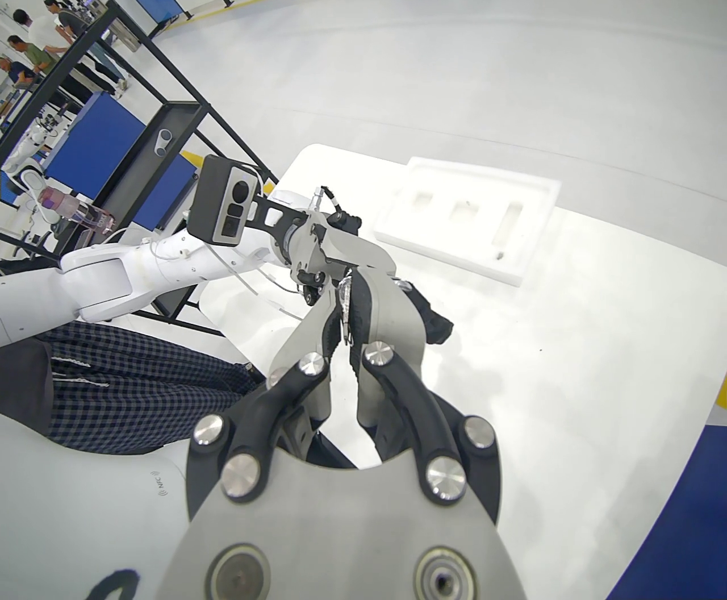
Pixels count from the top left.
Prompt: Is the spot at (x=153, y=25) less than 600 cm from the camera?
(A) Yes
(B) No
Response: A

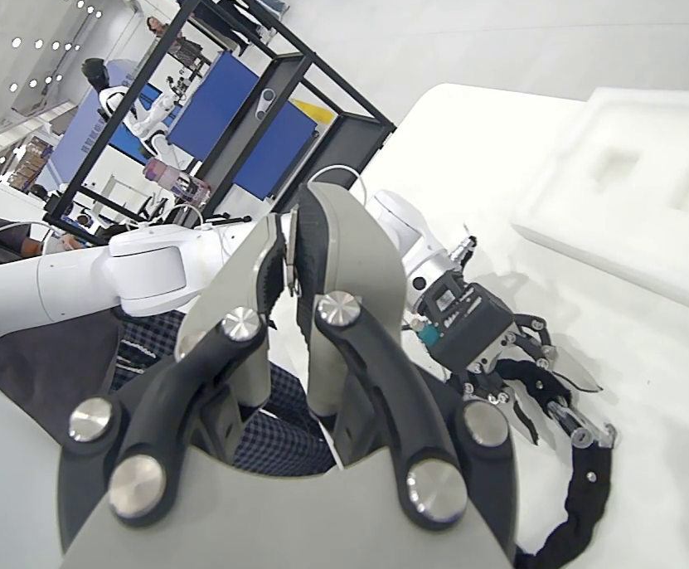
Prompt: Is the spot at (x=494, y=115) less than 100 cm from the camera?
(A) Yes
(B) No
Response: A

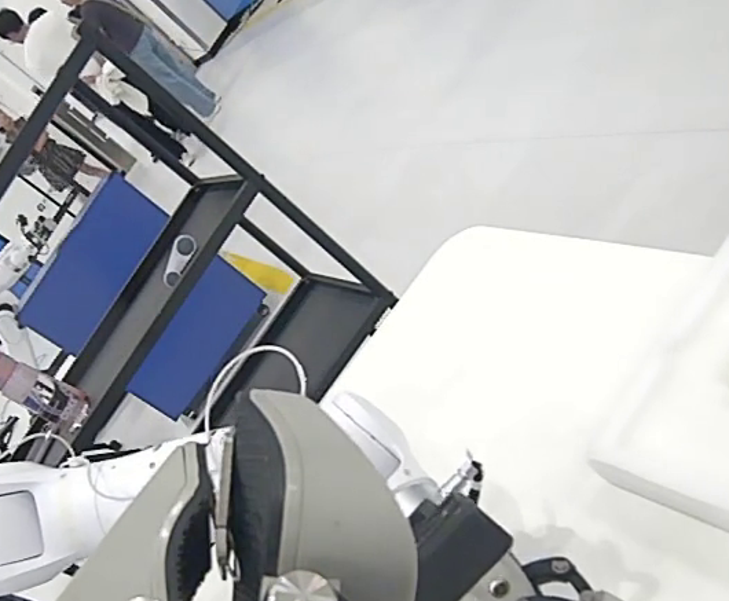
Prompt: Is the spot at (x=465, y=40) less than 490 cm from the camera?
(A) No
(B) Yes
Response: B

